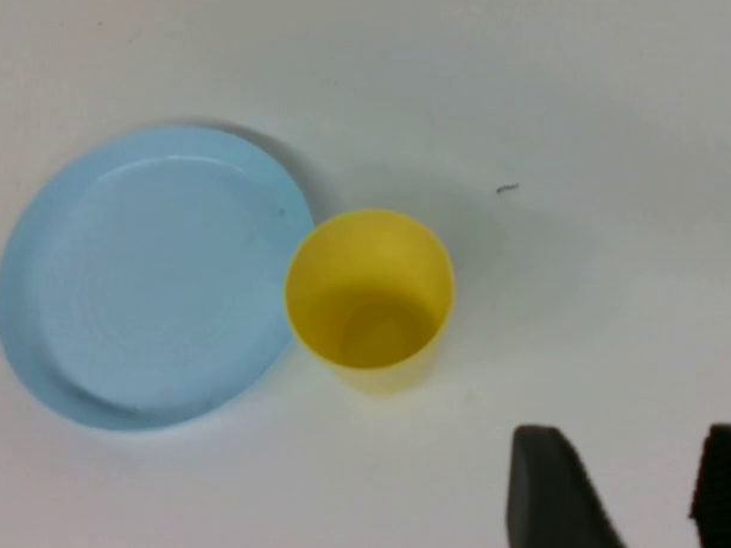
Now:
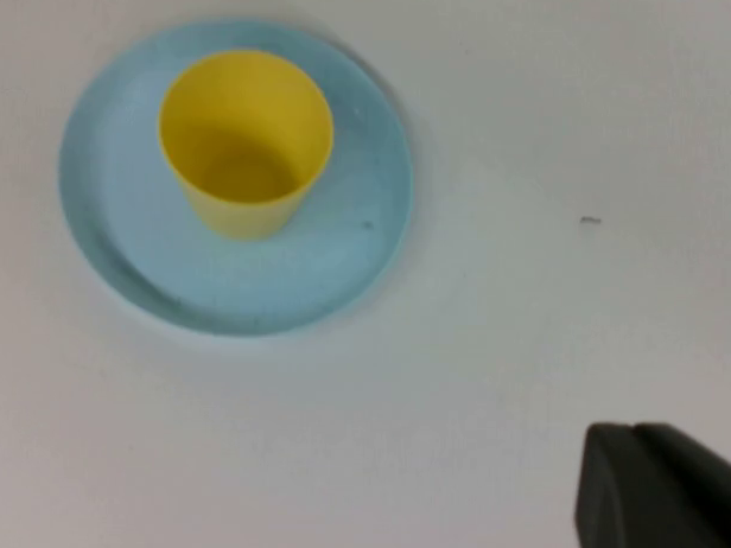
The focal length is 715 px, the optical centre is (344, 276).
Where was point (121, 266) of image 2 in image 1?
[78, 407]
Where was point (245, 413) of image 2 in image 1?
[224, 506]
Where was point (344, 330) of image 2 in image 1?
[301, 393]
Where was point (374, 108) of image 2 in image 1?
[271, 181]
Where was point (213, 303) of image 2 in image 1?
[170, 411]
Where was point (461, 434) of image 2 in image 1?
[446, 456]
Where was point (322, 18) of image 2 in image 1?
[208, 125]
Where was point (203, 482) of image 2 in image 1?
out of view
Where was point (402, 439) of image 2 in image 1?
[387, 481]
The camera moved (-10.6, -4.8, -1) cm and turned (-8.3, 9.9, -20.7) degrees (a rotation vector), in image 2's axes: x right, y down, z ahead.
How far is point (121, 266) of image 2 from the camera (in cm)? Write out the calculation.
Same point in image 1: (78, 407)
Lens distortion: small
Without the rotation = (78, 407) rotated by (8.3, -9.9, 20.7) degrees = (-83, 177)
Parallax in x = -83 - 121 = -204 px
Pixels from centre = -83 - 344 = -427 px
Depth = (focal length * move right - pixels from centre * move ahead) / parallax = (715 * (-10.6) - (-427) * (-1)) / (-204) = (-7579 - 427) / (-204) = -8006 / (-204) = 39.2 cm
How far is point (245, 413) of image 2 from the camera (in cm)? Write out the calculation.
Same point in image 1: (224, 506)
Lens distortion: small
Without the rotation = (224, 506) rotated by (8.3, -9.9, 20.7) degrees = (42, 327)
Parallax in x = 42 - 245 = -203 px
Pixels from centre = 42 - 344 = -302 px
Depth = (focal length * move right - pixels from centre * move ahead) / parallax = (715 * (-10.6) - (-302) * (-1)) / (-203) = (-7579 - 302) / (-203) = -7881 / (-203) = 38.8 cm
